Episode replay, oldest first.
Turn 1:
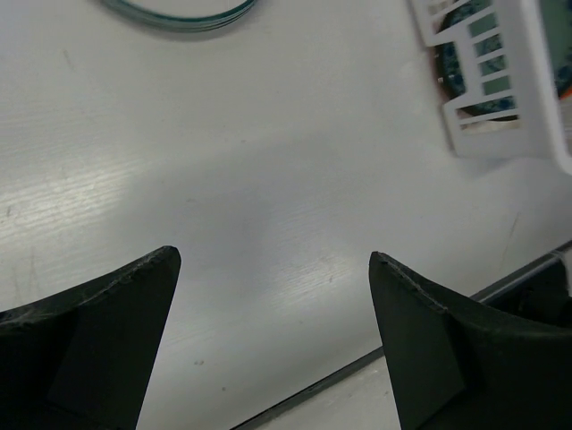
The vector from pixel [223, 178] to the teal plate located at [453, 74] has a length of 29 cm.
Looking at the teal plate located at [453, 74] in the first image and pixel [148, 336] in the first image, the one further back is the teal plate located at [453, 74] in the first image.
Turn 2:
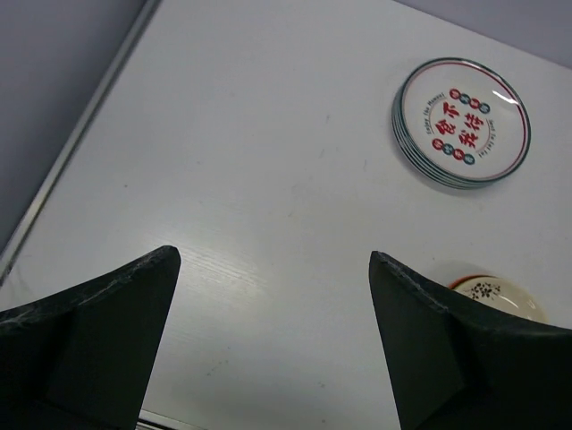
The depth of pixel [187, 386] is 39 cm.
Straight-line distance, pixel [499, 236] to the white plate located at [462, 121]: 17 cm.
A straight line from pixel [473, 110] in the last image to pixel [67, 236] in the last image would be 58 cm long.
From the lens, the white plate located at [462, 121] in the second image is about 51 cm away.
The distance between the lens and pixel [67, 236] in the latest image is 42 cm.
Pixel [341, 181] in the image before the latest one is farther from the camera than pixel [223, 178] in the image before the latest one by 5 cm.
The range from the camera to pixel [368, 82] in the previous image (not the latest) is 39 cm.
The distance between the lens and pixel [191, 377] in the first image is 33 cm.
